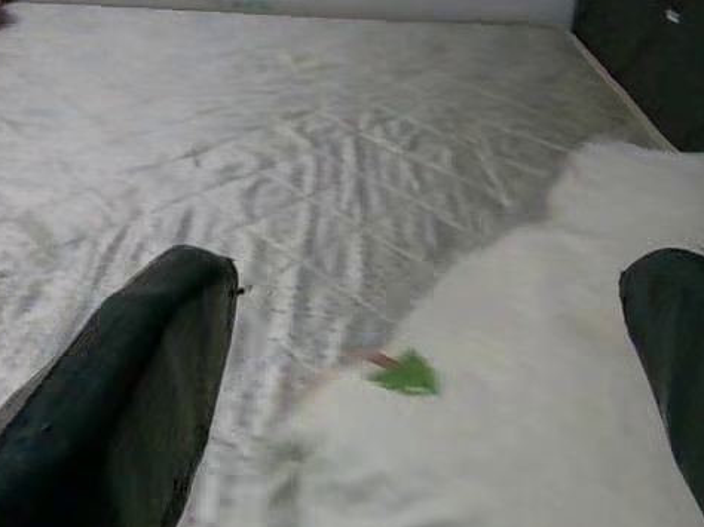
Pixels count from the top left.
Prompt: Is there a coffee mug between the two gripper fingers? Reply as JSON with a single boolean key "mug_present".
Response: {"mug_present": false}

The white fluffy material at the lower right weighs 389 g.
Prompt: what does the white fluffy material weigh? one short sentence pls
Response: The white fluffy material weighs 389 g.

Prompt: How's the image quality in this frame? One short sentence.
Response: The image is soft and a bit blurry, with dull lighting.

Prompt: Please tell me whether the small green scrap at <404, 376> or pixel <36, 76> is farther from the camera.
Response: Pixel <36, 76>

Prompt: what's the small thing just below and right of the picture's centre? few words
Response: green leaf-shaped piece with a reddish stem

